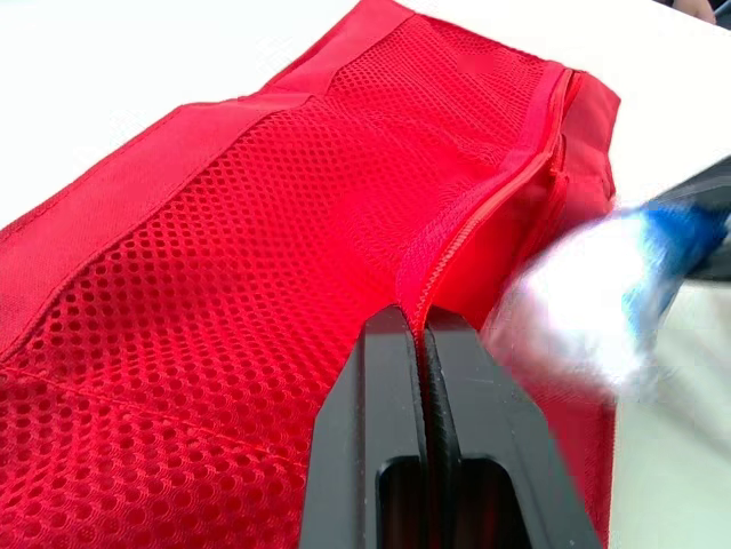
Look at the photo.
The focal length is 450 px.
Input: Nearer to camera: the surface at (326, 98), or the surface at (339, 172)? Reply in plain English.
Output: The surface at (339, 172) is nearer the lens.
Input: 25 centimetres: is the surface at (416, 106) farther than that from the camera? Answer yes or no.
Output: no
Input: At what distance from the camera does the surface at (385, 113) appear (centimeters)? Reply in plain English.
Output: I'd say 18.3 centimetres.
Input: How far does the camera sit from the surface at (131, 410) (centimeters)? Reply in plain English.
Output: It's 9.6 centimetres away.
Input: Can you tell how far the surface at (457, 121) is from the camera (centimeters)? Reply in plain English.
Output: 18.7 centimetres.
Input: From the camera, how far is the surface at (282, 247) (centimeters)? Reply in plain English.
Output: I'd estimate 13.6 centimetres.
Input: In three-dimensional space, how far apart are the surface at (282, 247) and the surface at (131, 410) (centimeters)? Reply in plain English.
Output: Close to 6.0 centimetres.
